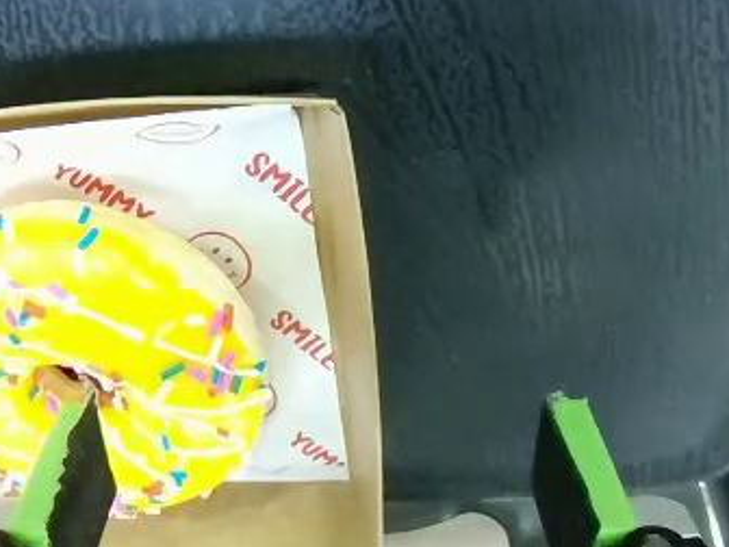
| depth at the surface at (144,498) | 19 centimetres |
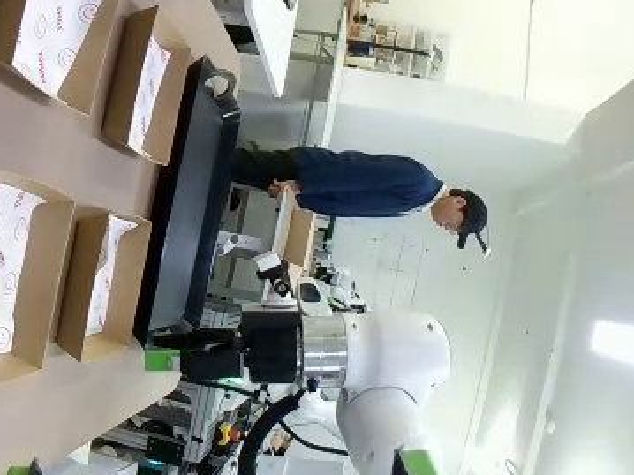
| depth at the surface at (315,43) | 452 centimetres |
